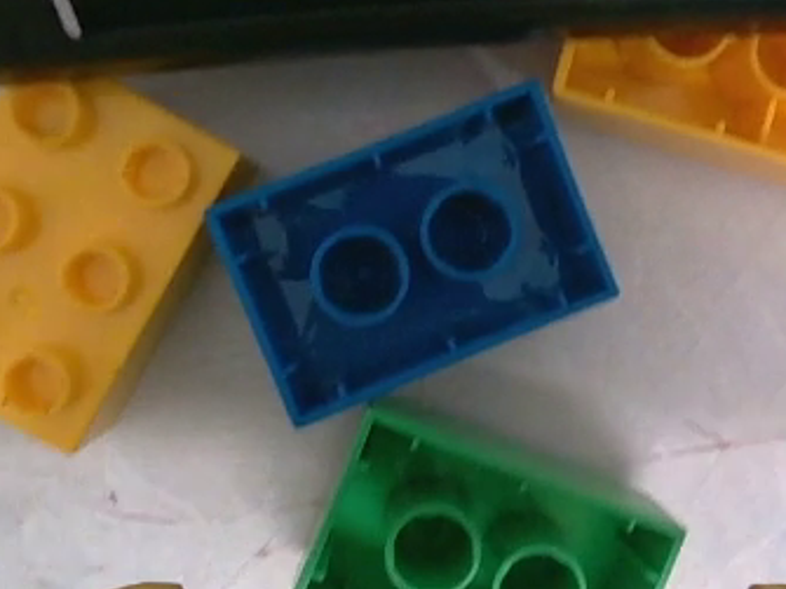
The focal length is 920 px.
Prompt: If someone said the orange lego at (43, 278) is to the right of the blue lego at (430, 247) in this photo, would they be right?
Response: no

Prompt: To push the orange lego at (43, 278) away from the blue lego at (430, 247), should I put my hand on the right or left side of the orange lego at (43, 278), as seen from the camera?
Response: right

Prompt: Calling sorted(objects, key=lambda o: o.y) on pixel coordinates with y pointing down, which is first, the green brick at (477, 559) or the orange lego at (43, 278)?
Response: the orange lego

